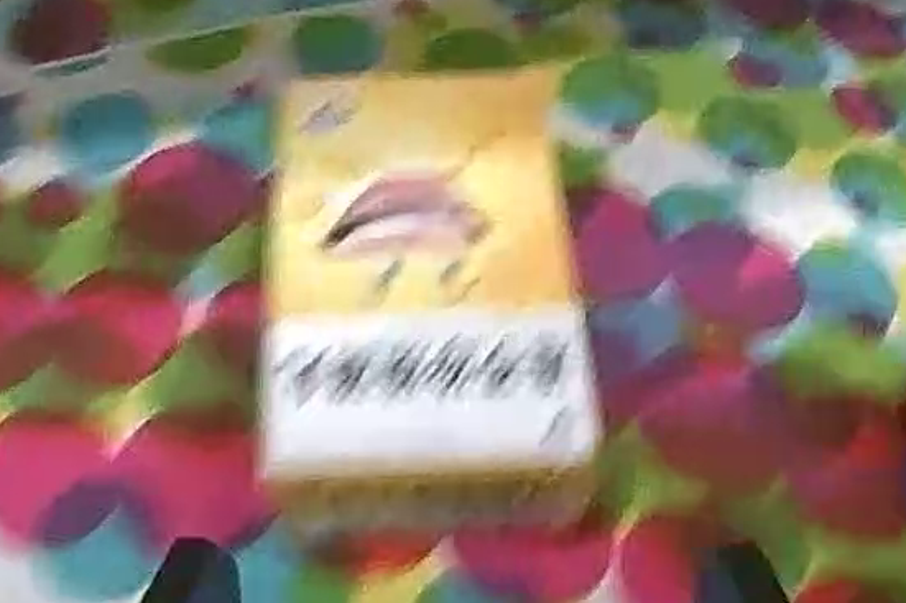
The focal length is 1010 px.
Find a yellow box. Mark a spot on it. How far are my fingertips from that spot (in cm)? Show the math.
Where the fingertips would meet: pixel (461, 551), depth ≈ 13.1 cm
Yellow box: pixel (429, 388), depth ≈ 15.5 cm
Ahead = object depth - fingertip depth = 15.5 - 13.1 = 2.4 cm
Right of the fingertips ≈ -0.5 cm
Down from the fingertips ≈ -1.9 cm
Distance = sqrt(ahead^2 + right^2 + down^2) = sqrt(2.4^2 + (-0.5)^2 + (-1.9)^2) = 3.1 cm
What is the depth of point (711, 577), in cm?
11.1
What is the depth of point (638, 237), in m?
0.213
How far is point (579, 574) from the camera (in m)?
0.169
